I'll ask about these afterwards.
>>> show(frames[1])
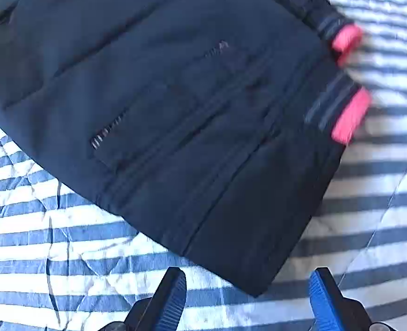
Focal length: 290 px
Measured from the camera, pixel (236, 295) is 14.5 cm away.
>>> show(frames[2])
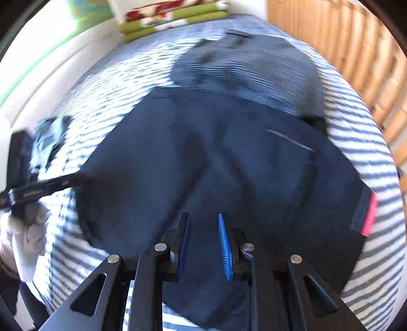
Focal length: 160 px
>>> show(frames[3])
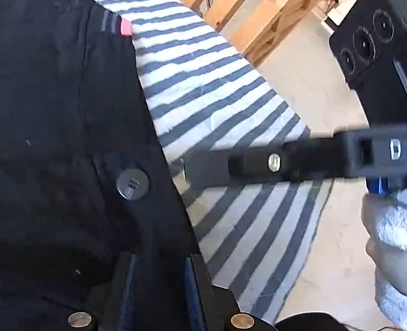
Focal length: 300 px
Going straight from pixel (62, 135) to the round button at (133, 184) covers 5.1 cm.
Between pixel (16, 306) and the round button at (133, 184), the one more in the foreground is pixel (16, 306).
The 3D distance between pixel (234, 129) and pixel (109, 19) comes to 14.8 cm.
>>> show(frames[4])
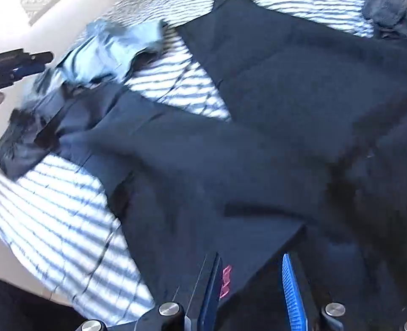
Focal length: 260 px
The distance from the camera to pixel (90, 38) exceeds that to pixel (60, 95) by 11.4 cm.
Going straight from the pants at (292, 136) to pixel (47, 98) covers 50.3 cm.
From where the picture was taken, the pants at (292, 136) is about 26.1 cm away.
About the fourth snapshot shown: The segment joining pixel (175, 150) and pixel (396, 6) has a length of 33.7 cm.
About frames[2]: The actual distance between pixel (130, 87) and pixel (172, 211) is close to 36.7 cm.
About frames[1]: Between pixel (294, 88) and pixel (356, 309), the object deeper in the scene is pixel (294, 88).
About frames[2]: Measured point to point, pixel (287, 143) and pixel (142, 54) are 69.1 cm apart.
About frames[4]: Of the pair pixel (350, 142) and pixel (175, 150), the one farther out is pixel (175, 150).
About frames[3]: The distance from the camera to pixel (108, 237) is 14.6 cm.
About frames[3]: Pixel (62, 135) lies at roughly 16.3 cm from the camera.
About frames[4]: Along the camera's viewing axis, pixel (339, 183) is 21.7 cm out.
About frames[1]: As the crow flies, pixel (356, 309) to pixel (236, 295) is 8.3 cm.
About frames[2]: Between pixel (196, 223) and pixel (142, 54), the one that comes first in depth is pixel (196, 223).
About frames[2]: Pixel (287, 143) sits 16.3 cm from the camera.
